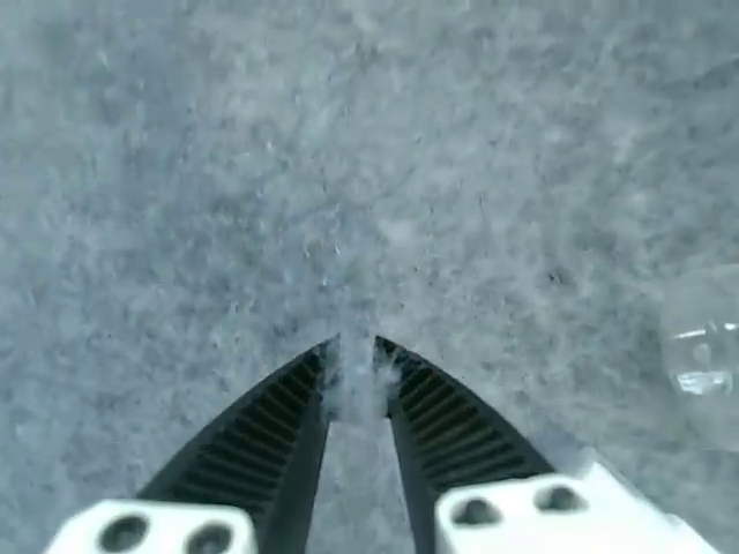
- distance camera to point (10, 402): 0.166 metres
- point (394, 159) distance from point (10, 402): 0.143 metres
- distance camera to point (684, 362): 0.139 metres
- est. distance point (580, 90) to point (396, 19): 0.060 metres
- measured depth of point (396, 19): 0.162 metres
